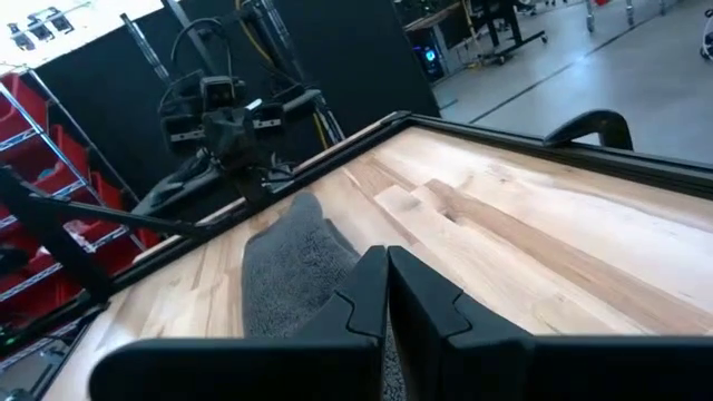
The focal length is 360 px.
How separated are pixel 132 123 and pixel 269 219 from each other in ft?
7.820

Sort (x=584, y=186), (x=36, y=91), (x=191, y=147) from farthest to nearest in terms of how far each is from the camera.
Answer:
(x=36, y=91) > (x=191, y=147) > (x=584, y=186)

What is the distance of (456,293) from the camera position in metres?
0.074

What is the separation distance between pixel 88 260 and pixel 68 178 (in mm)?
1819

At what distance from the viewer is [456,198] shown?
18.10 inches

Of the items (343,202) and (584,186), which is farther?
(343,202)

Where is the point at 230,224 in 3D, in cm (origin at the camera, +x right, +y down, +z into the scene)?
(-26.3, 4.8, 76.1)

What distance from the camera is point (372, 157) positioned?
0.751m

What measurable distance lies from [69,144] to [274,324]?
2671 millimetres

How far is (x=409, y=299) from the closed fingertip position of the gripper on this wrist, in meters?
0.031

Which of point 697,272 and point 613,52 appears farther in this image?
point 613,52

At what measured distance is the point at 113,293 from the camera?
0.731m

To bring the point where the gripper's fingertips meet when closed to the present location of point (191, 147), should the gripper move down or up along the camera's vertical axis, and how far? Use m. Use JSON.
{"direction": "up", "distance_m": 0.103}

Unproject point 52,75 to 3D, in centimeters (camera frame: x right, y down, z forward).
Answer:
(-194.9, -81.7, 231.1)

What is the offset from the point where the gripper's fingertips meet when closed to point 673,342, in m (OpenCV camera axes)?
(0.021, -0.005, -0.074)

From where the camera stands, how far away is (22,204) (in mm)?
637

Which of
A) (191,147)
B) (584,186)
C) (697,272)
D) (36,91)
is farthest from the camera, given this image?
(36,91)

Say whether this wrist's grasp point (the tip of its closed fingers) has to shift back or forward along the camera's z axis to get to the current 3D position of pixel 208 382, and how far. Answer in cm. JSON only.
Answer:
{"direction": "back", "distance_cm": 7.4}

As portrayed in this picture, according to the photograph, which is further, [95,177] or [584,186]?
[95,177]

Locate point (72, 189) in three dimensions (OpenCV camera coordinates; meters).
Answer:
(-1.642, -0.069, 2.086)

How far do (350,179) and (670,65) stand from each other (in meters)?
2.883

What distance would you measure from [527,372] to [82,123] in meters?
3.093

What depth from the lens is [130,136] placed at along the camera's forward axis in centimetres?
255.2

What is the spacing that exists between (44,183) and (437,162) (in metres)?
2.404

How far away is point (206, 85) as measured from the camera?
22.73 inches

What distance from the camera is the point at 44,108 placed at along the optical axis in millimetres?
2198

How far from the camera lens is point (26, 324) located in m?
0.748
